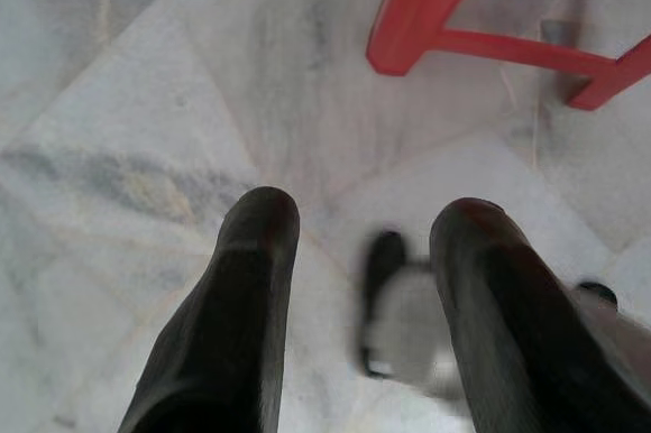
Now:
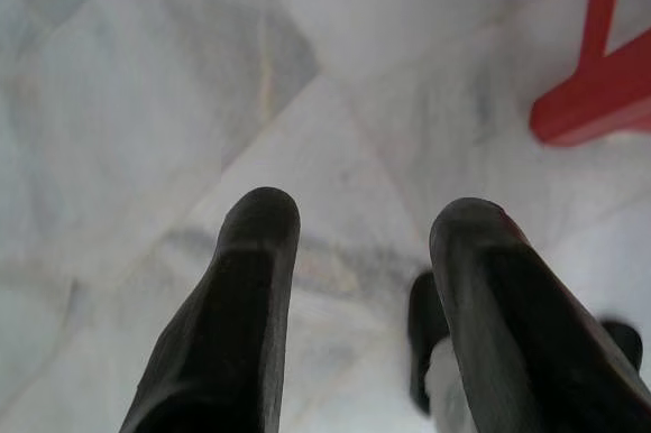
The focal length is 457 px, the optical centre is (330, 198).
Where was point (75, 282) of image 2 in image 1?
out of view
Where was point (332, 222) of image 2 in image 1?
[167, 145]
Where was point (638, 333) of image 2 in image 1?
hidden
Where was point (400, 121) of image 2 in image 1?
[237, 46]
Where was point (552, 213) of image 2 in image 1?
[385, 141]
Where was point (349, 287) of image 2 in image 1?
[182, 210]
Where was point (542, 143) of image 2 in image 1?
[377, 70]
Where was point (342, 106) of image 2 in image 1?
[181, 29]
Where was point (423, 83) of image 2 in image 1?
[262, 8]
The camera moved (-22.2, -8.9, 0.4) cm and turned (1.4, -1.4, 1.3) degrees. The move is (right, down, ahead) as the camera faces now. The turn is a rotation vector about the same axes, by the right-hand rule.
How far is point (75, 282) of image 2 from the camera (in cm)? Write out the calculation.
Match in image 1: out of view, so can't triangulate
Depth ≈ 68.0 cm
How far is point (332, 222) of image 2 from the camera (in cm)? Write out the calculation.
Match in image 1: (167, 145)
Lens distortion: small
Without the rotation = (167, 145) rotated by (-1.4, 1.4, -1.3) degrees = (179, 160)
Shift in x = 179 − 332 = -153 px
Pixels from centre = 179 − 330 = -151 px
Depth = (focal length × move right − pixels from centre × move ahead) ÷ shift = (457 × (-22.2) − (-151) × 0.4) ÷ (-153) = (-10145.4 − (-60.4)) ÷ (-153) = -10085 ÷ (-153) = 65.9 cm
